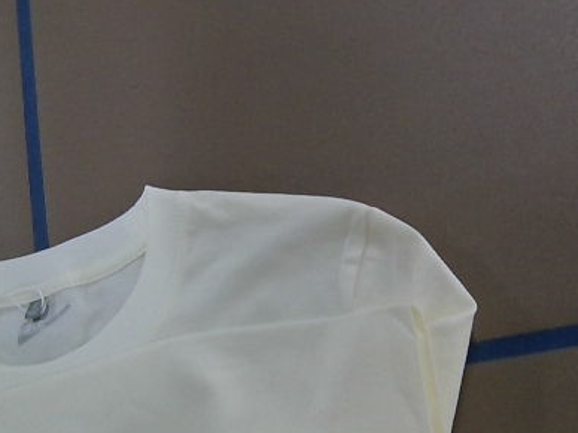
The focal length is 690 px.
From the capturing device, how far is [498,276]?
328 millimetres

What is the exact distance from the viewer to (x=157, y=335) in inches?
14.90

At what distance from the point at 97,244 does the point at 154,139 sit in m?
0.070

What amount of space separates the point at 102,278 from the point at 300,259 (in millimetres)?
120

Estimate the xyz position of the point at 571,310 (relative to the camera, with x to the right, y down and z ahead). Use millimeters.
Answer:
(132, 44, 313)

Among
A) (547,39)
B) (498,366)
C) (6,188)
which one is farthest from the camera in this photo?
(6,188)

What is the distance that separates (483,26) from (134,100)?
0.205 m

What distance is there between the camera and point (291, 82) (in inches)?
15.30

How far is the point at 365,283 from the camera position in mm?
342

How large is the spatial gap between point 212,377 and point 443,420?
0.402 feet

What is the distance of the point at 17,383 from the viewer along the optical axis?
40.2cm

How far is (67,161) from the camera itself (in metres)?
0.428

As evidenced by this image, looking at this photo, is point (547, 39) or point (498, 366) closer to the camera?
point (498, 366)

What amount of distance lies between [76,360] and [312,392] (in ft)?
0.463

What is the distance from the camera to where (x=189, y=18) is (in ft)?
1.379

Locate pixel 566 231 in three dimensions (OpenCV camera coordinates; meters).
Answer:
(0.132, 0.007, 0.321)

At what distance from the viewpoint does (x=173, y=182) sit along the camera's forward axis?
1.316 ft

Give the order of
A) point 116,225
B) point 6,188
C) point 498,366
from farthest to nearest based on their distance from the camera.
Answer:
point 6,188 → point 116,225 → point 498,366

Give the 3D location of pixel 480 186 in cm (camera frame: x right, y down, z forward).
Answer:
(9.6, -1.5, 34.1)

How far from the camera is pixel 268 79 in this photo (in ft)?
1.292

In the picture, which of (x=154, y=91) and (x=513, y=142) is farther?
(x=154, y=91)

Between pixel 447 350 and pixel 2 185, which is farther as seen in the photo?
pixel 2 185

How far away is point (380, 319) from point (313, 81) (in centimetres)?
13.8
